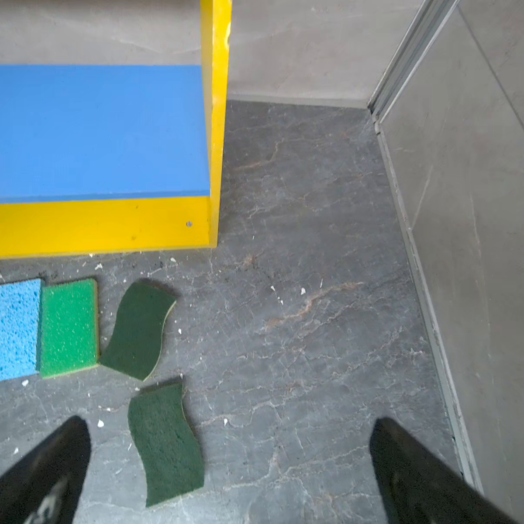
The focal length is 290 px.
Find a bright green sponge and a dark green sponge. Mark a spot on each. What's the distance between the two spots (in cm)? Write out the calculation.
Bright green sponge: at (68, 301), depth ≈ 40.5 cm
Dark green sponge: at (161, 433), depth ≈ 35.2 cm
Gap across the image ≈ 20.0 cm
Depth gap = 40.5 - 35.2 = 5.3 cm
Total distance = √(gap across the image² + depth gap²) = √(20.0² + 5.3²) = 20.7 cm
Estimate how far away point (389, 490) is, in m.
0.084
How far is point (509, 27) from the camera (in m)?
0.381
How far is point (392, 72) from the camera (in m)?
0.575
